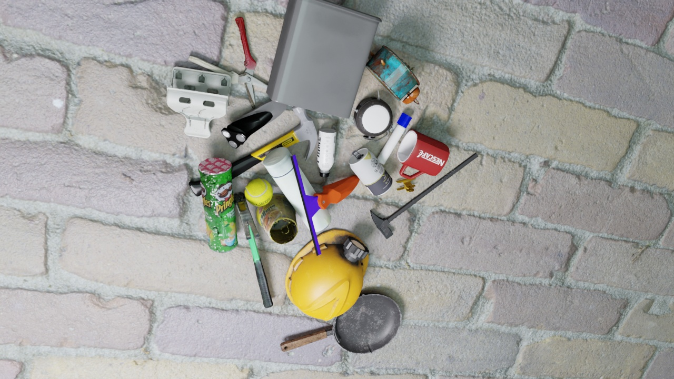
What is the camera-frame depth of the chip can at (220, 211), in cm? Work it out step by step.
Opposite edges: (213, 157), (222, 251)
Physical size parallel to the image plane ≈ 21.7 cm
Size in the image = √((222 − 213)² + (251 − 157)²) = 94 px
Focal length ≈ 480 px
Depth = focal length × physical size ÷ size in the image = 480 × 21.7 ÷ 94 = 110.8 cm
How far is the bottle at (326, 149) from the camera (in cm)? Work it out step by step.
Opposite edges: (327, 128), (323, 177)
Physical size parallel to the image plane ≈ 11.8 cm
Size in the image = √((327 − 323)² + (177 − 128)²) = 49 px
Depth = focal length × physical size ÷ size in the image = 480 × 11.8 ÷ 49 = 115.6 cm
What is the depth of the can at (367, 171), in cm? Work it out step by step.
Opposite edges: (354, 150), (385, 192)
Physical size parallel to the image plane ≈ 12.6 cm
Size in the image = √((385 − 354)² + (192 − 150)²) = 52 px
Depth = focal length × physical size ÷ size in the image = 480 × 12.6 ÷ 52 = 116.3 cm
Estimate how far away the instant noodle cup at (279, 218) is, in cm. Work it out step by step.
Opposite edges: (259, 206), (288, 242)
Physical size parallel to the image plane ≈ 11.0 cm
Size in the image = √((288 − 259)² + (242 − 206)²) = 46 px
Depth = focal length × physical size ÷ size in the image = 480 × 11.0 ÷ 46 = 114.8 cm
